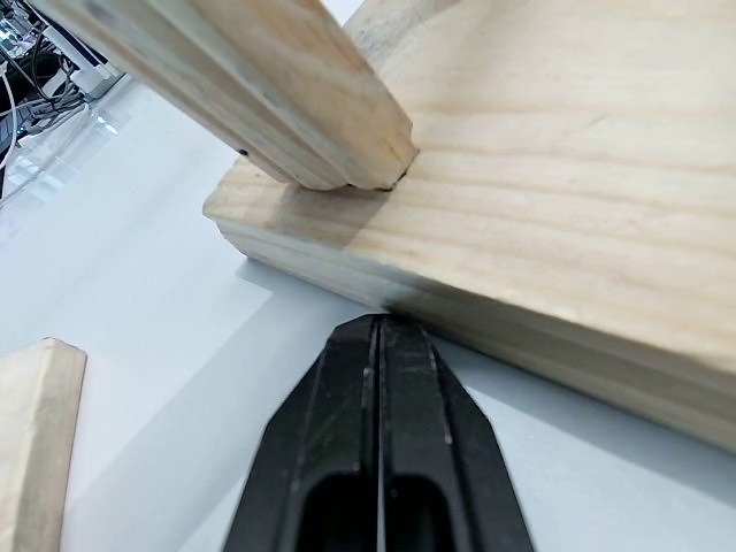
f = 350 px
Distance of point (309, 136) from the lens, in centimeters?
7.3 cm, roughly.
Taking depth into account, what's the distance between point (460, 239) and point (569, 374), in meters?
Roughly 0.034 m.
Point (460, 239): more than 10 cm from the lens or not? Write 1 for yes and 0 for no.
0
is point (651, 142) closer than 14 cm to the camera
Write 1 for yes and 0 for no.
1
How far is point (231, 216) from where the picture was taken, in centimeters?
11.0 cm, roughly.
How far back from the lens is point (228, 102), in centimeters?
I'd estimate 7.3 cm.
